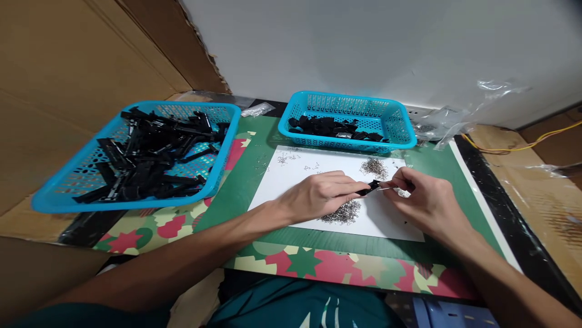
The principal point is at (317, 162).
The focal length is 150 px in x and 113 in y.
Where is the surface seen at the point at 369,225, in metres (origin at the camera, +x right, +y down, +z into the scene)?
(0.087, 0.141, 0.246)

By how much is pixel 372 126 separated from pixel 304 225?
0.361 metres

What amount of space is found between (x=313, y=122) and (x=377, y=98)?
0.209m

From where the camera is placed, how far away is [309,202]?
0.633 ft

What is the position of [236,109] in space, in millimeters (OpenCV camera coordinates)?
(-171, -148, 306)

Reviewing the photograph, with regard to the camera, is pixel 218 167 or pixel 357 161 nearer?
pixel 218 167

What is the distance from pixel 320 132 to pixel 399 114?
21.9cm

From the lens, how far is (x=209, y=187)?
0.206 m

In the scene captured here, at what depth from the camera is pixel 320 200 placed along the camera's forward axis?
0.190 metres

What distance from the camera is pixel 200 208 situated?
0.243 meters

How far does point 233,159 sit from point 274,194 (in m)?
0.134

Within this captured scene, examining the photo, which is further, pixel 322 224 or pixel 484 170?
pixel 484 170

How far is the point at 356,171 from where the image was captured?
311 mm

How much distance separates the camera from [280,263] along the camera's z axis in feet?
0.681

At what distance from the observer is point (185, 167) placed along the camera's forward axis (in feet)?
0.937

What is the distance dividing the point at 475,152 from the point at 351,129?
330 millimetres

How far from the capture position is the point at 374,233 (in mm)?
239

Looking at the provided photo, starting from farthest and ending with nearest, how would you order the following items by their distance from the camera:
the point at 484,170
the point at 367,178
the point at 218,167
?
the point at 484,170 > the point at 367,178 > the point at 218,167

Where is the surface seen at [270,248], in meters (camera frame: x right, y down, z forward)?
(-0.070, 0.169, 0.217)

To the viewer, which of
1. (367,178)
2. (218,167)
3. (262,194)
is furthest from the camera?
(367,178)

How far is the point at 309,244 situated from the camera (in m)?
0.225

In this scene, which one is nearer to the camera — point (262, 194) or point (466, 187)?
point (262, 194)

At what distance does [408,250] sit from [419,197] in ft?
0.420
